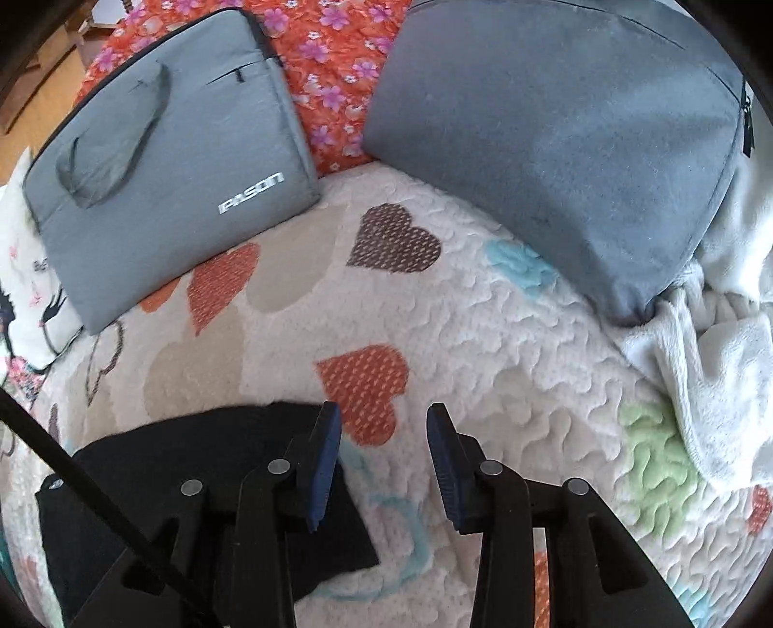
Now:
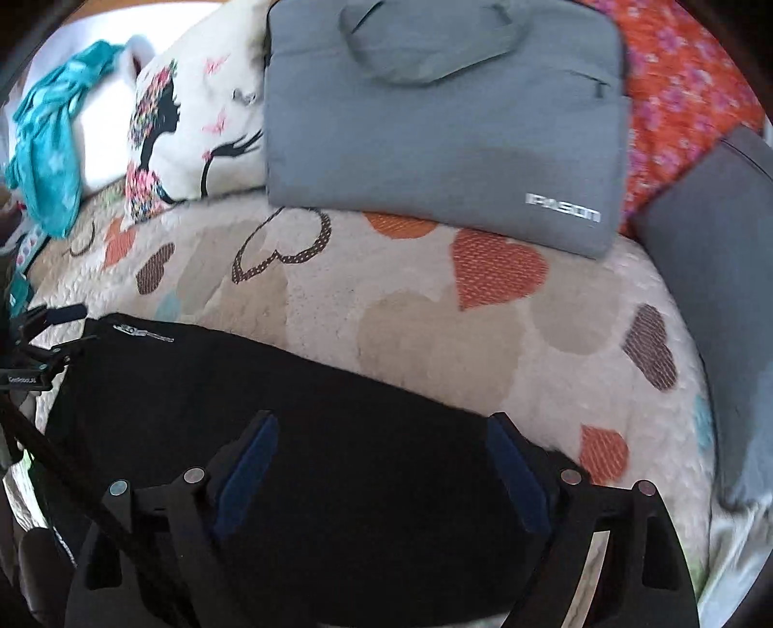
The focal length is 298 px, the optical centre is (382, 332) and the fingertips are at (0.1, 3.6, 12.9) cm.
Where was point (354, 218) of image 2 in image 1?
[135, 311]
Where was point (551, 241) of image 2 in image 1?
[258, 227]
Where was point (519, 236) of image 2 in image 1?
[235, 242]
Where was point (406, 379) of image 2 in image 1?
[175, 410]
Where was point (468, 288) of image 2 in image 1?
[200, 313]
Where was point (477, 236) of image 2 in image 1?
[205, 267]
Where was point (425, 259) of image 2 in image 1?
[173, 312]
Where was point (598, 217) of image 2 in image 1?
[281, 176]
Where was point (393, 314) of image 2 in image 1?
[159, 369]
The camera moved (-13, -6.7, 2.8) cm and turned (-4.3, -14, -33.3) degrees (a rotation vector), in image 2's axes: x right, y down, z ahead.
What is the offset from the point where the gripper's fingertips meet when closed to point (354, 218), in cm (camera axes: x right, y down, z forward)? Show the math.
Match in image 1: (135, 311)
Lens distortion: too large to triangulate
Estimated depth ≈ 27.7 cm
Right of the camera ≈ -2.7 cm
Down from the camera ≈ -11.2 cm
From the fingertips = (right, down, depth) − fingertips = (-2.7, -11.2, 27.7) − (0.1, 3.6, 12.9) = (-2.8, -14.8, 14.8) cm
Between the fingers? no
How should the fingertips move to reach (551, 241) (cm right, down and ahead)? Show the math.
Match in image 1: (258, 227)
Lens distortion: too large to triangulate
Estimated depth ≈ 22.8 cm
Right of the camera ≈ 15.2 cm
Down from the camera ≈ -8.2 cm
From the fingertips = (right, down, depth) − fingertips = (15.2, -8.2, 22.8) − (0.1, 3.6, 12.9) = (15.1, -11.8, 9.9) cm
Between the fingers? no
